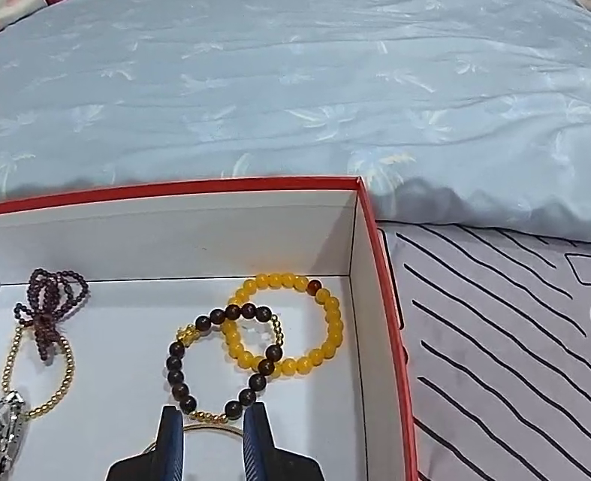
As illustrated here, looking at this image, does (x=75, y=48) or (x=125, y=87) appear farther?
(x=75, y=48)

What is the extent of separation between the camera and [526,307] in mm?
243

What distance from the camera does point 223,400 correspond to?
203 mm

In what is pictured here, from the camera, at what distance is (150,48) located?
0.46 m

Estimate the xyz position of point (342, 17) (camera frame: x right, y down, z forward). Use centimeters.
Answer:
(6.7, -27.7, 53.4)

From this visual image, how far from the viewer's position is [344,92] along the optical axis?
0.36 metres

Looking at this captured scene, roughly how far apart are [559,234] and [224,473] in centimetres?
25.4

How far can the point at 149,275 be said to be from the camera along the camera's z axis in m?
0.26

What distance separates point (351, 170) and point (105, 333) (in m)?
0.17

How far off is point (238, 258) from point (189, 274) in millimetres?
31

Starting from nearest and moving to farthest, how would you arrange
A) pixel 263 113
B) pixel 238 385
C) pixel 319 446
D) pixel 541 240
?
pixel 319 446
pixel 238 385
pixel 541 240
pixel 263 113

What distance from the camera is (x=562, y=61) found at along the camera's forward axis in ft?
1.59

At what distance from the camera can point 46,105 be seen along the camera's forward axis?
0.37 meters

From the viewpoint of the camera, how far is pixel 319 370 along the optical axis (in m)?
0.22

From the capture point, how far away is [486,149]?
304 mm

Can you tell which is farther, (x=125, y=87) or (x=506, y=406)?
(x=125, y=87)

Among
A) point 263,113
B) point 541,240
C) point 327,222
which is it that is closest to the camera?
point 327,222

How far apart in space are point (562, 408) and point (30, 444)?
0.866ft

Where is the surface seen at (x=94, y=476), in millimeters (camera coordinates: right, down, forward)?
(-87, 103, 172)

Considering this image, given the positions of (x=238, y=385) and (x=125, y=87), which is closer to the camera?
(x=238, y=385)

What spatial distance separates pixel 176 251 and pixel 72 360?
82 mm

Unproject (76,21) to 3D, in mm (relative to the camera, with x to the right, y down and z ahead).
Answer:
(-310, -347, 598)

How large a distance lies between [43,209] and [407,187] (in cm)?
20.8
